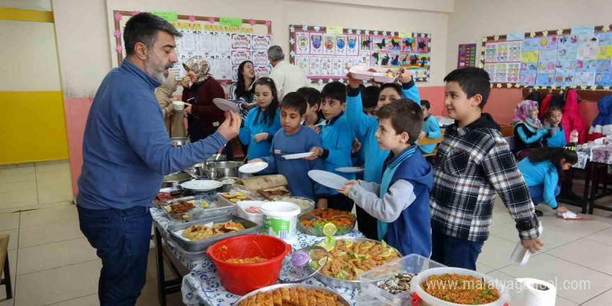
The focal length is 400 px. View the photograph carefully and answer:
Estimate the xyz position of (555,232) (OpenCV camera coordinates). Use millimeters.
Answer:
(2398, 766, 3801)

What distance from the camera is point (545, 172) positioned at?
3900mm

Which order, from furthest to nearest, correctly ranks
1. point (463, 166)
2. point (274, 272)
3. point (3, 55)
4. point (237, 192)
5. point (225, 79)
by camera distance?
point (3, 55) > point (225, 79) > point (237, 192) > point (463, 166) > point (274, 272)

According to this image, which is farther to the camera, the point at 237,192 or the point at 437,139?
the point at 437,139

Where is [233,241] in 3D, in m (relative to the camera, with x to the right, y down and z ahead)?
(-0.27, 0.33, 1.47)

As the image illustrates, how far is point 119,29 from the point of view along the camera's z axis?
4555mm

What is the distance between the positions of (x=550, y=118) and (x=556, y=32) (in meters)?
1.73

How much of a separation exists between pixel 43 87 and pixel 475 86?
7133 mm

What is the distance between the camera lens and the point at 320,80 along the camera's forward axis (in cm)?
621

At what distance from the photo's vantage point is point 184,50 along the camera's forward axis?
4.98 meters

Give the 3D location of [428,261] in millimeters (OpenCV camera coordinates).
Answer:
(418, 373, 1354)

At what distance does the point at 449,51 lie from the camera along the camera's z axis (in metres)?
7.54

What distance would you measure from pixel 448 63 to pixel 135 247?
716cm

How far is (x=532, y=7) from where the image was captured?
20.3 feet

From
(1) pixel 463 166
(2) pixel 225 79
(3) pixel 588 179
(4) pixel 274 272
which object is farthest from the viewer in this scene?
(2) pixel 225 79

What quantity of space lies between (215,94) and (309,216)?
294 centimetres

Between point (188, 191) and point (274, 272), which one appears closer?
point (274, 272)

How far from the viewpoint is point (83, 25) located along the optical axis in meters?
4.39

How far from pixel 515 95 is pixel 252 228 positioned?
6.28 metres

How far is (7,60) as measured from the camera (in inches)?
249

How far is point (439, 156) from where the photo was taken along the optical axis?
2.01 meters

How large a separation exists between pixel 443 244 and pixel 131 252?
4.78 feet

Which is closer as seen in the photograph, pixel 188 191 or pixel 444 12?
pixel 188 191
